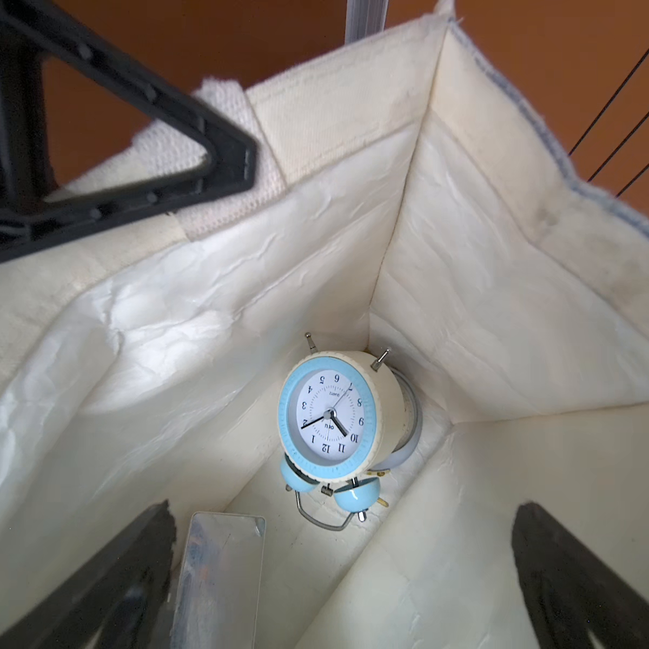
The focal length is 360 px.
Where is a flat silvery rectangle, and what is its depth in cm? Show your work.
Location: (223, 574)
Edge pixels: (179, 578), (260, 587)
Size in the image = sqrt((260 - 179)^2 + (587 - 578)^2) = 81 px
Actual size: about 5.9 cm
Distance from the camera = focal length * actual size / size in the image = 360 * 5.9 / 81 = 26.2 cm
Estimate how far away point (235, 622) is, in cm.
26.0
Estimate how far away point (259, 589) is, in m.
0.294
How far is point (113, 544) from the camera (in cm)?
7.9
